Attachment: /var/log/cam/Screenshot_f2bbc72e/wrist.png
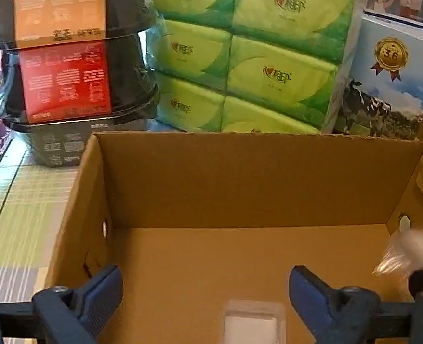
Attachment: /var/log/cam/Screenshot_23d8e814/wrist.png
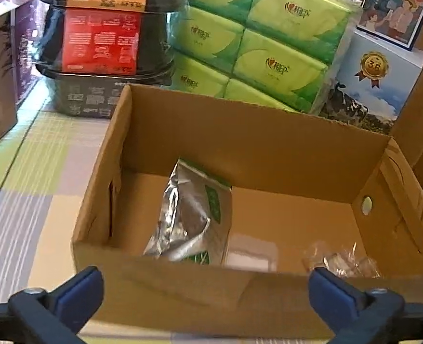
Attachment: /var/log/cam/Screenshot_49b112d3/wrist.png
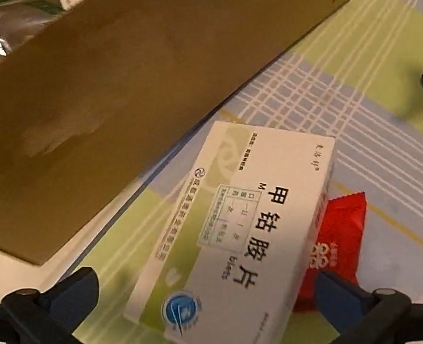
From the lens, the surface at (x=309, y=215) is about 6 inches away.
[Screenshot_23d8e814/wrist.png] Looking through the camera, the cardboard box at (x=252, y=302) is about 10 inches away.
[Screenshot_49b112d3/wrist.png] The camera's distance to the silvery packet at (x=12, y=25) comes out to 9 inches.
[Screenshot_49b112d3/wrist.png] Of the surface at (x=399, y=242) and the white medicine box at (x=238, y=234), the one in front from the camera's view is the white medicine box at (x=238, y=234).
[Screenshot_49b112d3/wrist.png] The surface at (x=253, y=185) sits 6 inches from the camera.
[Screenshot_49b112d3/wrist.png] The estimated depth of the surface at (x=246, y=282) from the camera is 5 inches.
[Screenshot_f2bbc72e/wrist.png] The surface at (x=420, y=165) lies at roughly 13 inches from the camera.
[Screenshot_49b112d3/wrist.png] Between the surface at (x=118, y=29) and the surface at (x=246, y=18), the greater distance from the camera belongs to the surface at (x=246, y=18).
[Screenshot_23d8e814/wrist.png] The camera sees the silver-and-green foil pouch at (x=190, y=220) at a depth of 15 inches.
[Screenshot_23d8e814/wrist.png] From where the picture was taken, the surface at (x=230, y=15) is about 19 inches away.
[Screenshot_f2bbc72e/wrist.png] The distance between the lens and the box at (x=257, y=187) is 14 inches.
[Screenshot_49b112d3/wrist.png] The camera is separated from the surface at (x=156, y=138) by 8 inches.
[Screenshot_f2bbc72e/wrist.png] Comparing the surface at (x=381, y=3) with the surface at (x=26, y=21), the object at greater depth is the surface at (x=381, y=3).
